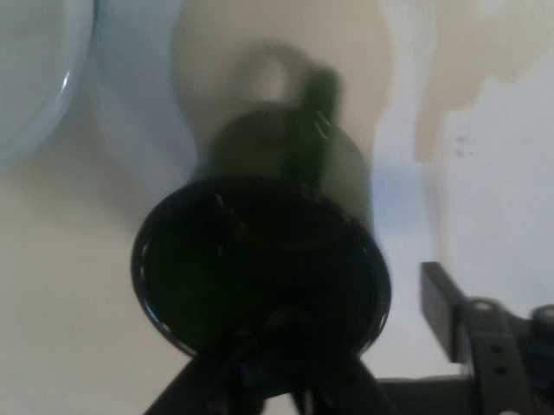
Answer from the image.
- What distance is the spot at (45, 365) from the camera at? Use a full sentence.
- The spot at (45, 365) sits 311 mm from the camera.
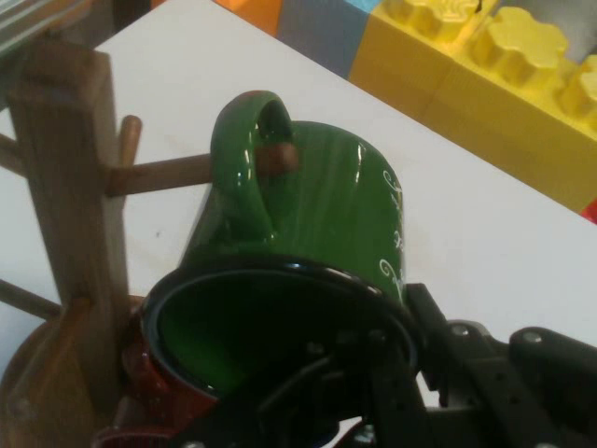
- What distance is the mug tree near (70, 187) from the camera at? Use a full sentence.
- The mug tree near (70, 187) sits 170 mm from the camera.
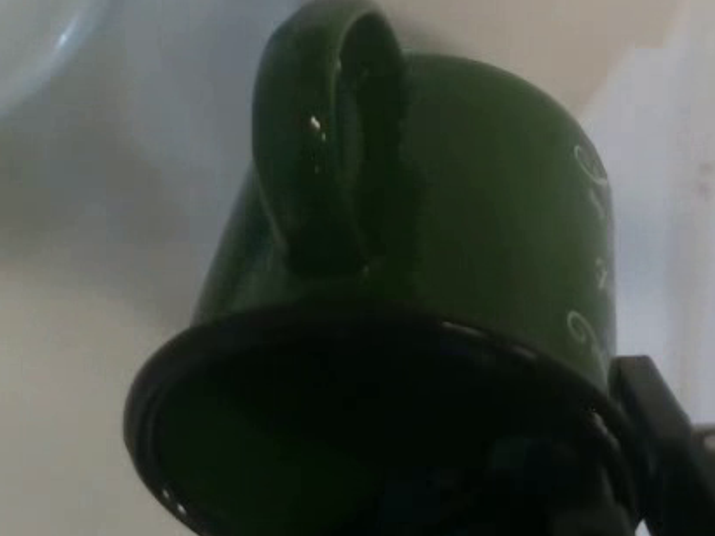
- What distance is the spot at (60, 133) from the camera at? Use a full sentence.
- The spot at (60, 133) sits 278 mm from the camera.
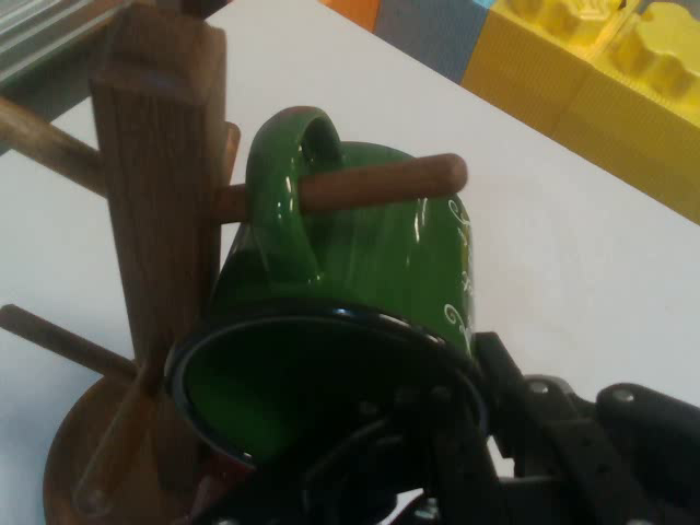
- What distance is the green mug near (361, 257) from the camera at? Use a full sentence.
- The green mug near (361, 257) sits 152 mm from the camera.
